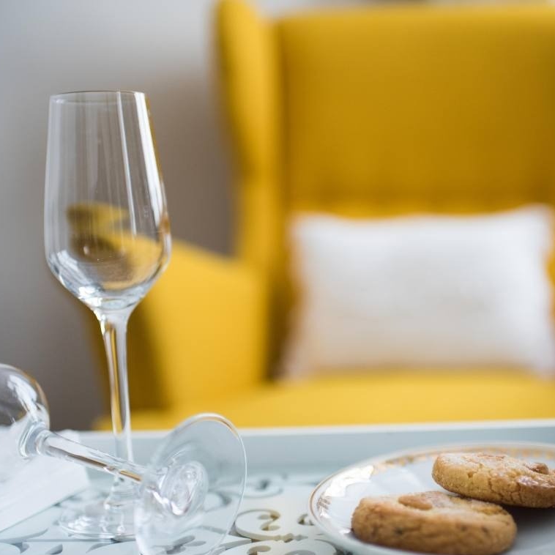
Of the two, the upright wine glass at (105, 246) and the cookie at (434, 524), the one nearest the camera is the cookie.
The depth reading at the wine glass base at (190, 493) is 563 millimeters.
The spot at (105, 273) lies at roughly 626 millimeters from the camera.
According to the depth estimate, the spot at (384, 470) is 611 millimeters from the camera.
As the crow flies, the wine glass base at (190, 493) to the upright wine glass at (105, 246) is 137 millimeters.
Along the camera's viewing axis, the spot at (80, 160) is 612 millimeters out.
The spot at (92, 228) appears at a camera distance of 619 millimeters.
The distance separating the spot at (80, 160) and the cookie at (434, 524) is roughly 249 millimeters.
